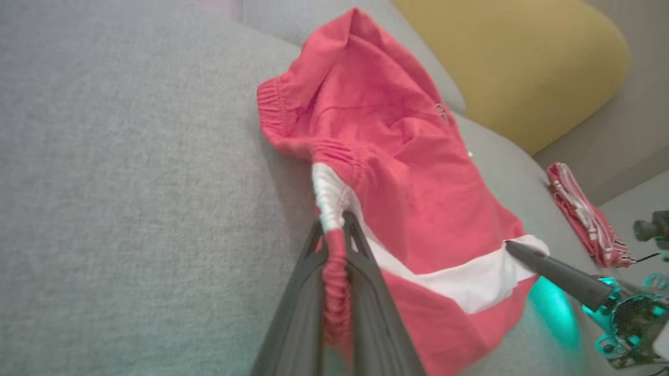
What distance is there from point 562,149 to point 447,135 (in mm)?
906

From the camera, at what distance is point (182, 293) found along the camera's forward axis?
0.105 m

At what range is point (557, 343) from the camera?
8.56 inches

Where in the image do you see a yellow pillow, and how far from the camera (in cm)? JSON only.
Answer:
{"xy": [522, 62], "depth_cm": 64.4}

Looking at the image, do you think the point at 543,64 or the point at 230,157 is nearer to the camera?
the point at 230,157

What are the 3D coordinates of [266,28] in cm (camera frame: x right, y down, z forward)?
(-13.4, -33.9, 49.8)

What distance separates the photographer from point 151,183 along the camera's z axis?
0.398 ft

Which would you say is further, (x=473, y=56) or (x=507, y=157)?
(x=473, y=56)

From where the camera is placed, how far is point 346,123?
0.178m

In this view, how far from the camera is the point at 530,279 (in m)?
0.211

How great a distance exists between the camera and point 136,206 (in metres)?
0.113

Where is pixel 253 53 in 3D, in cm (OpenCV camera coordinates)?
(-7.6, -13.8, 23.7)

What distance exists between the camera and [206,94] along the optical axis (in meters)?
0.171

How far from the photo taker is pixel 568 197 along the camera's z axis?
0.421m

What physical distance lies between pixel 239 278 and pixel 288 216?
0.044 m

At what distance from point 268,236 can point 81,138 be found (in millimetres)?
101

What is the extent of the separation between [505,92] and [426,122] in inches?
26.56

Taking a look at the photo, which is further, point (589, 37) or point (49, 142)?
point (589, 37)
